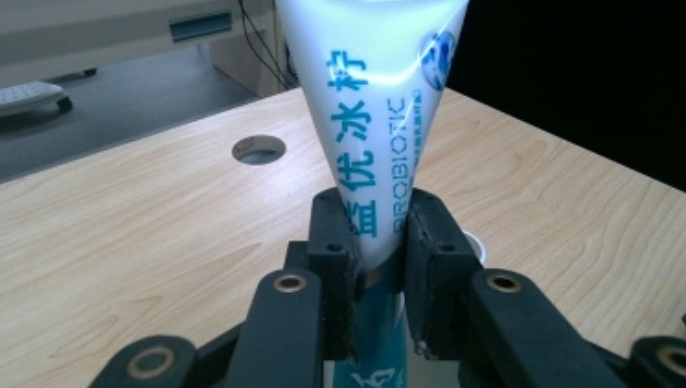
| depth reading for the toothpaste tube at (370,116) | 78 mm |
| pixel (525,164) camera range | 362 mm |
| farther of pixel (416,118) and pixel (89,103) | Pixel (89,103) |
| pixel (54,254) distance to camera | 263 mm |
| range to pixel (372,122) | 79 mm |
